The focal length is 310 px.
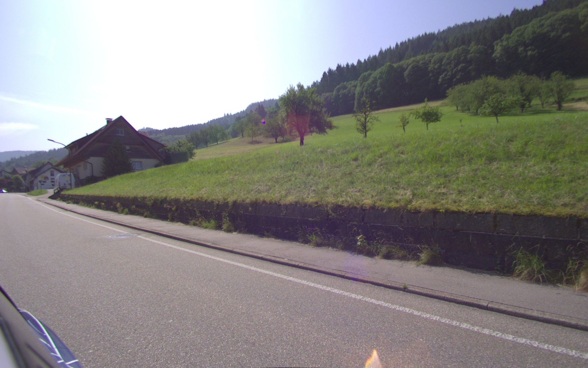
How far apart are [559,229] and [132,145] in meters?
57.9

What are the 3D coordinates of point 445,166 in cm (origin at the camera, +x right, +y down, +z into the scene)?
(344, -35, 675)

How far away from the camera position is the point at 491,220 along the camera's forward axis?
194 inches

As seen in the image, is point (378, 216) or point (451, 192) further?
point (378, 216)

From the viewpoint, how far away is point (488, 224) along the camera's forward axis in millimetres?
4958

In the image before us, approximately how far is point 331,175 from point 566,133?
5224 millimetres

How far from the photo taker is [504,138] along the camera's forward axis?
276 inches

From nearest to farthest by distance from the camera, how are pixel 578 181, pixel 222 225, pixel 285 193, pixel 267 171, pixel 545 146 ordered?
1. pixel 578 181
2. pixel 545 146
3. pixel 285 193
4. pixel 222 225
5. pixel 267 171

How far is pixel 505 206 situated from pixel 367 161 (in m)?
3.85

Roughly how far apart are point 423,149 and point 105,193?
66.5ft

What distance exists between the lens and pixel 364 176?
25.1ft

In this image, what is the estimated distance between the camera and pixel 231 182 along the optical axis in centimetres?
1112

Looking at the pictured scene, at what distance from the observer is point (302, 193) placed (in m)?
7.94

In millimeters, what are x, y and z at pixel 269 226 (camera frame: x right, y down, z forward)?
(-524, 1125, 8222)

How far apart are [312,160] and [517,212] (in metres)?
6.24

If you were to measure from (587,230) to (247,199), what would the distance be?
7208 millimetres

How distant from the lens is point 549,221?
14.6 ft

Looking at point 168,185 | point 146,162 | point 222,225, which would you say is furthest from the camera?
point 146,162

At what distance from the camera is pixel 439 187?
6.02 metres

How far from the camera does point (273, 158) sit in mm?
12321

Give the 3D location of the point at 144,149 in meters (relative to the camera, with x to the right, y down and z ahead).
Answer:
(-25.77, -5.72, 54.24)

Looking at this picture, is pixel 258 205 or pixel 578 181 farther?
pixel 258 205
